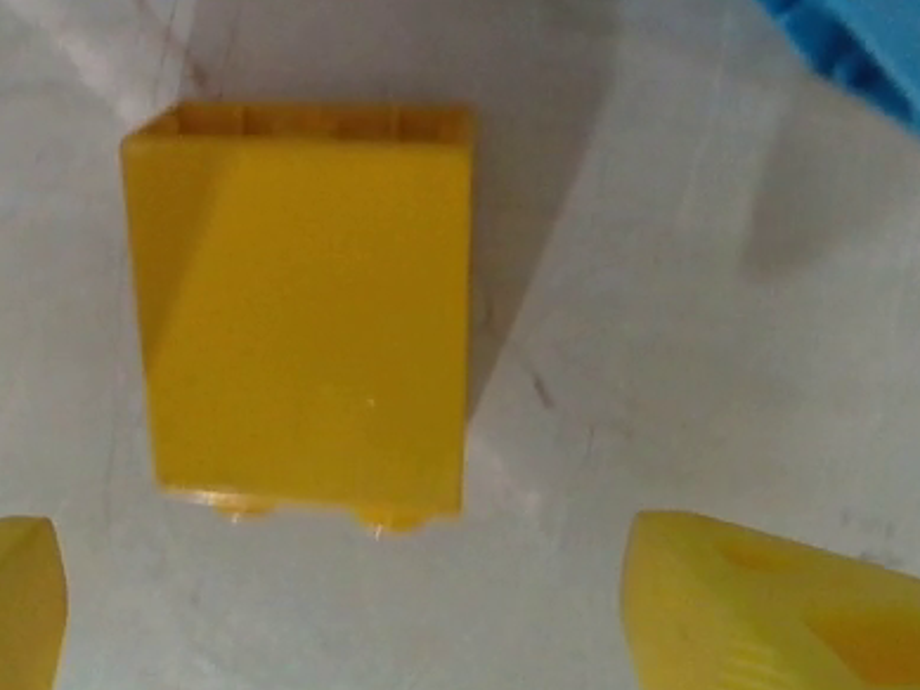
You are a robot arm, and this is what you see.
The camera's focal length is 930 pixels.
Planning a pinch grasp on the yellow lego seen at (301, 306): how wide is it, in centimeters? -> 3.1 cm wide.
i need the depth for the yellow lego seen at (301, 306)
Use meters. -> 0.087 m, roughly.
